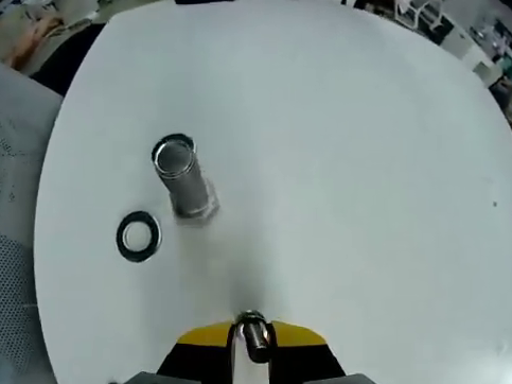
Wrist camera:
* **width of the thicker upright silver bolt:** 18 millimetres
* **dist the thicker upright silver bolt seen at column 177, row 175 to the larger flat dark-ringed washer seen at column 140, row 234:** 79 millimetres
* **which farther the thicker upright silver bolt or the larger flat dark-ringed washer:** The larger flat dark-ringed washer
